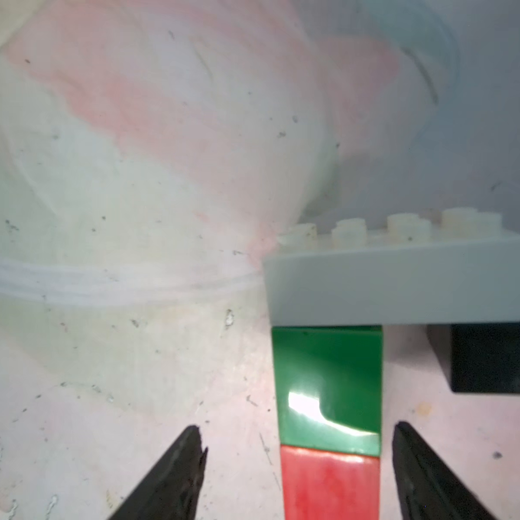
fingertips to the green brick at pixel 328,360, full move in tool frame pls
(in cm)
right: 1.0 centimetres, up: 3.0 centimetres, forward: 0.0 centimetres

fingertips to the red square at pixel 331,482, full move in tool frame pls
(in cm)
right: 1.2 centimetres, down: 0.8 centimetres, back: 0.9 centimetres

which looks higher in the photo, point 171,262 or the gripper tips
point 171,262

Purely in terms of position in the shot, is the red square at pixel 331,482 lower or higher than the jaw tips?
lower

